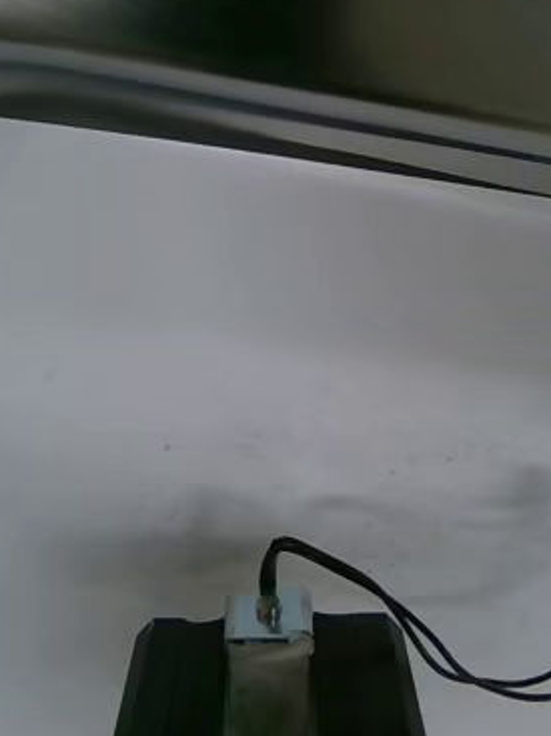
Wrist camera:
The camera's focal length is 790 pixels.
- How far is the surface at (7, 115) from me, looking through this camera?
- 8.1 cm
- How far is the surface at (259, 121) from me, looking through this camera?
- 8.4 cm
- How far is the surface at (377, 229) from me, looking through this camera?
- 9.2 cm
- How far is the surface at (447, 227) from me, looking through this camera?
- 9.3 cm
- How far is the surface at (123, 195) from me, looking through this camera?
- 8.7 cm
- How far is the surface at (233, 436) from me, looking through this camera?
- 10.4 cm
